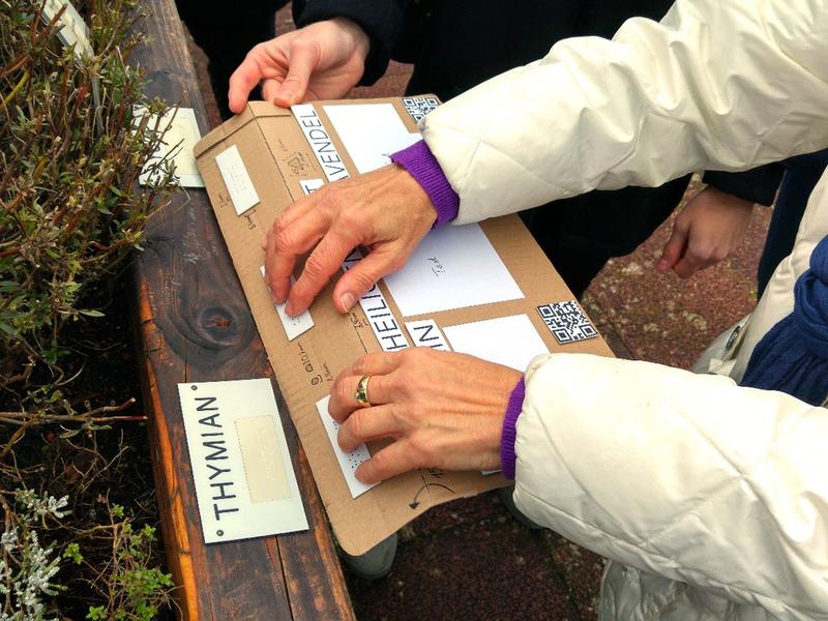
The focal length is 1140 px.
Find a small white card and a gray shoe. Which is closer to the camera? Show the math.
Small white card: at (240, 462), depth ~ 101.1 cm
Gray shoe: at (373, 560), depth ~ 155.1 cm
Depths: 101.1 < 155.1
Closer: small white card
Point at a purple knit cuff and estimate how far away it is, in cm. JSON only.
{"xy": [510, 430], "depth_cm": 98.6}
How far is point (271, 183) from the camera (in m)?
1.175
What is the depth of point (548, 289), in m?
1.154
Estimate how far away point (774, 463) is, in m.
0.890
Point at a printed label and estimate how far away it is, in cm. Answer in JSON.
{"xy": [379, 313], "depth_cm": 108.6}
